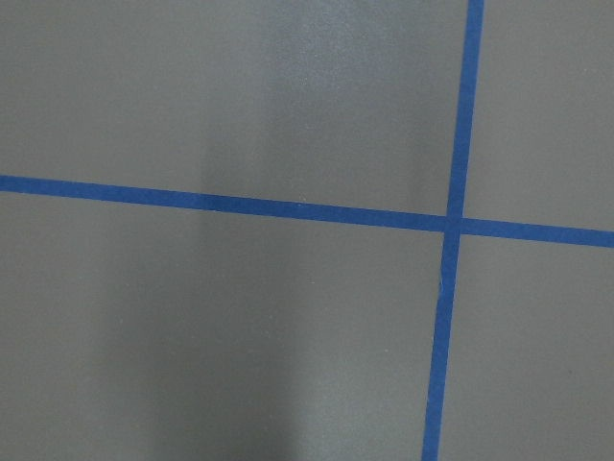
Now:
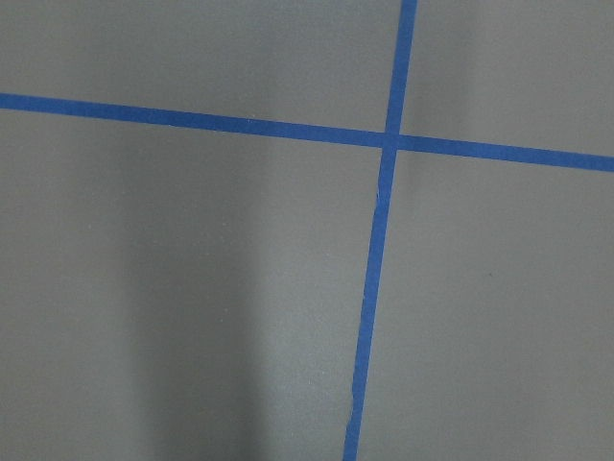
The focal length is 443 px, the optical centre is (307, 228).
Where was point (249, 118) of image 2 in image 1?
[300, 202]
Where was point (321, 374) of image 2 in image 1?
out of view
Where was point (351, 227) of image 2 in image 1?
[412, 319]
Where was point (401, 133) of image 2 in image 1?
[464, 216]
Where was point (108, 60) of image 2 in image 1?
[151, 143]
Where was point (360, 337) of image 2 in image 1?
[425, 447]
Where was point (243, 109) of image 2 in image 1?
[293, 192]
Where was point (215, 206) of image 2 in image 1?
[261, 298]
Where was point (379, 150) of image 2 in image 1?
[441, 234]
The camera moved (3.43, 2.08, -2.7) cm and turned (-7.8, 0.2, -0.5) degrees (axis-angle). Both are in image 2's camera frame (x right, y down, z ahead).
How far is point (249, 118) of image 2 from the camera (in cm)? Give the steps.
Match in image 1: (300, 202)
Lens distortion: small
Corrected for the turn = (300, 202) rotated by (7.8, -0.2, 0.5) degrees = (299, 141)
Shift in x = 299 − 249 = 50 px
Pixels from centre = 299 − 307 = -8 px
Depth = (focal length × move right − pixels from centre × move ahead) / shift = (443 × 3.43 − (-8) × (-2.7)) / 50 = (1519.49 − 21.6) / 50 = 1497.89 / 50 = 30.0 cm
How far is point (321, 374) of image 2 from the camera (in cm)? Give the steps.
Match in image 1: out of view, so can't triangulate
Depth by eye ≈ 33.2 cm
